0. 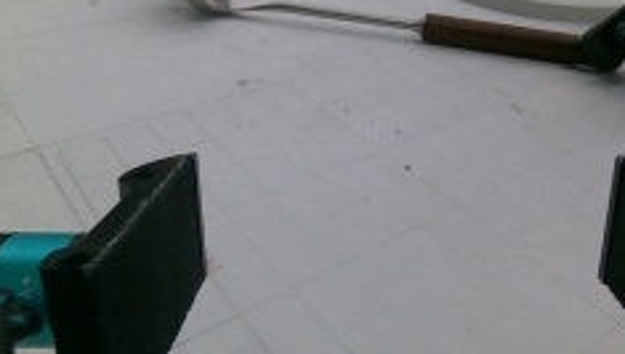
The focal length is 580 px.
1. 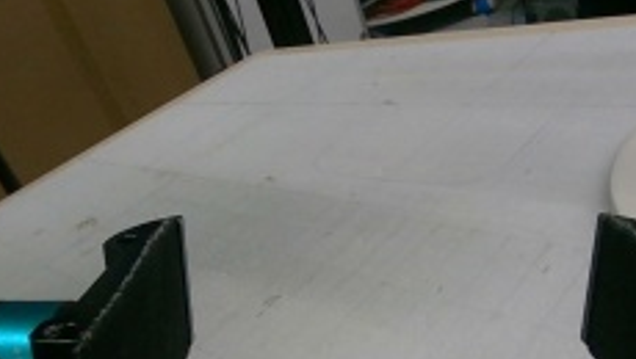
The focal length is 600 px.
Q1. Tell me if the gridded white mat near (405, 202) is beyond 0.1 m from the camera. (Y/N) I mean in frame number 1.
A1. Y.

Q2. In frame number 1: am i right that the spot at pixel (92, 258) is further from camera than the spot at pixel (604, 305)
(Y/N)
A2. Y.

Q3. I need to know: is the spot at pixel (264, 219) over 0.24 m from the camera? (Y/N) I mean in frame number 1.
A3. Y.

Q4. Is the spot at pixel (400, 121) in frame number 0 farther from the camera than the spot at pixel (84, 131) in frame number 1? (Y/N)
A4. N.

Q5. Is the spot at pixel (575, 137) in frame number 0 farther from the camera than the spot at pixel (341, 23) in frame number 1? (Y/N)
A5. N.

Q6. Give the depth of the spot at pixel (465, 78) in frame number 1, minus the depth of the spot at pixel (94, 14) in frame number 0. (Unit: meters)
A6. 0.087 m.

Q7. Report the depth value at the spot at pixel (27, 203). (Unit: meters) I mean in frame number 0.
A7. Approx. 0.221 m.

